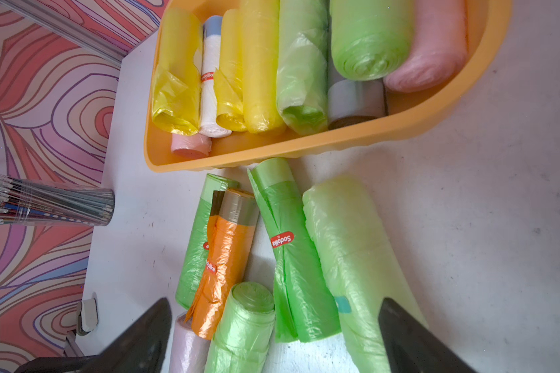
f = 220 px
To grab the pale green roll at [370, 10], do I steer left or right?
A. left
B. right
B
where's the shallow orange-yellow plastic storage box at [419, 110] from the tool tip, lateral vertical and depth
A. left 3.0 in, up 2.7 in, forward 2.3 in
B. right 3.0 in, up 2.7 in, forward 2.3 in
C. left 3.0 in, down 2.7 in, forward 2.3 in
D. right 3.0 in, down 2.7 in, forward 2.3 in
B
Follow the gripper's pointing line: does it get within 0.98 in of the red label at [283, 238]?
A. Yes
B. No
B
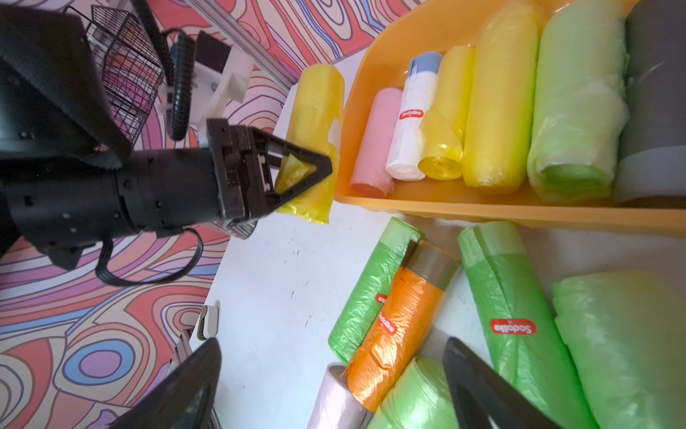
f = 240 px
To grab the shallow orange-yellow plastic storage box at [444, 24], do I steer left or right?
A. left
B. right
B
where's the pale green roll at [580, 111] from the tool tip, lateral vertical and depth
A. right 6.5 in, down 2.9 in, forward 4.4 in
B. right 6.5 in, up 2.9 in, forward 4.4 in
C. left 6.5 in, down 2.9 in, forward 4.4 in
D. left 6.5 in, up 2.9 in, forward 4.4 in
B
